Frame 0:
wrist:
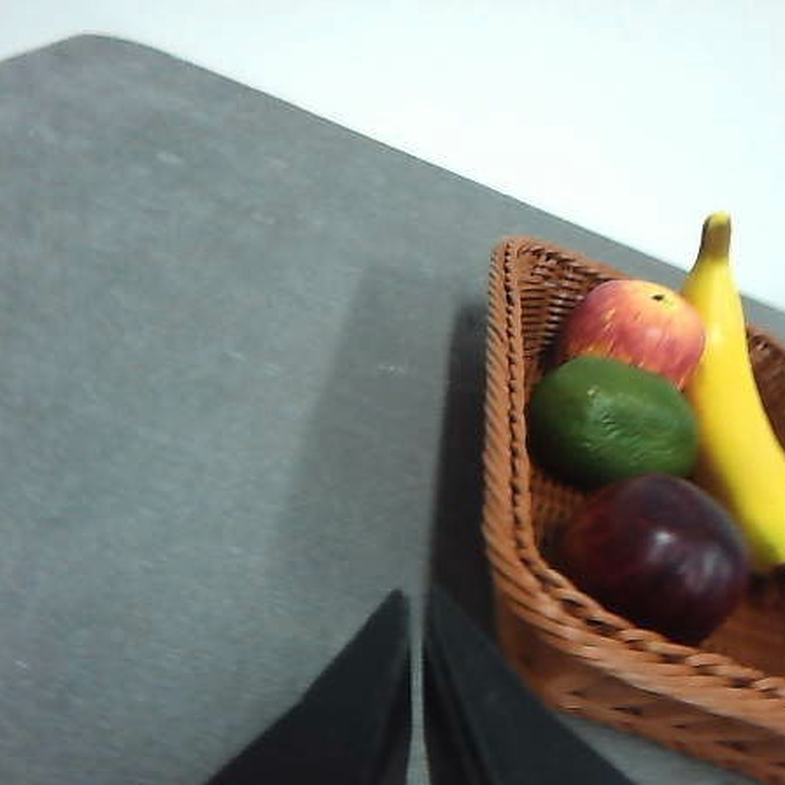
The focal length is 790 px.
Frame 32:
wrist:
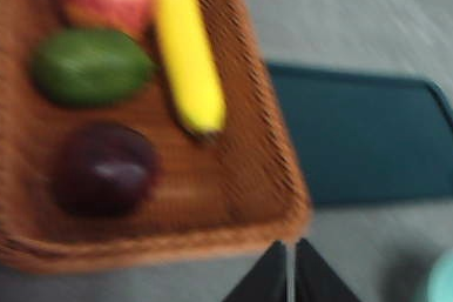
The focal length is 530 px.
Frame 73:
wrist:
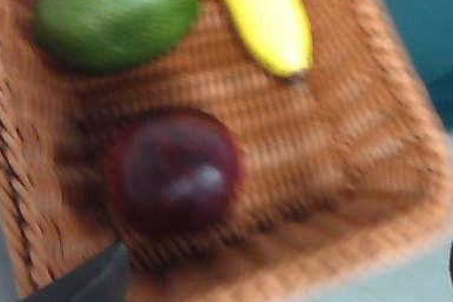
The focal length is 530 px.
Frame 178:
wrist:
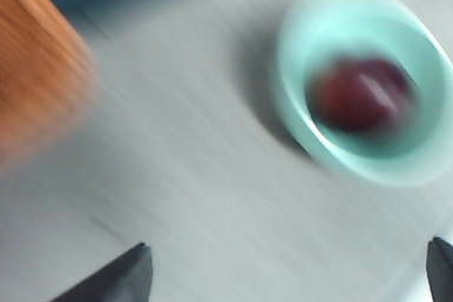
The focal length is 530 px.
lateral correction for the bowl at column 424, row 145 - right 3 inches
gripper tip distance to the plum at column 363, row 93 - 8 inches
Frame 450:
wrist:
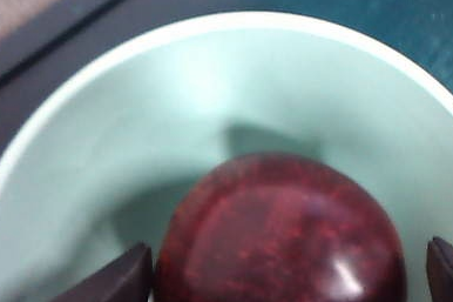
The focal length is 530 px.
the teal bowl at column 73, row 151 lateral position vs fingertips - left 2 inches
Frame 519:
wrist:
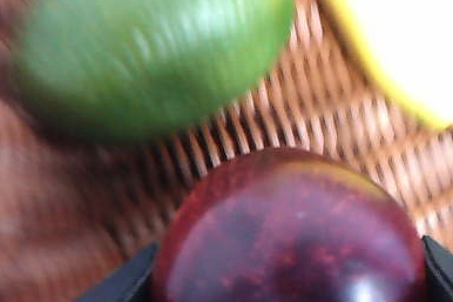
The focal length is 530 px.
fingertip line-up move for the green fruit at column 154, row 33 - left 1 inch / up 2 inches
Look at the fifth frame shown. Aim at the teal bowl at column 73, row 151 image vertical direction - up
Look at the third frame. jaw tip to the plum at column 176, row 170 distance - 5 inches
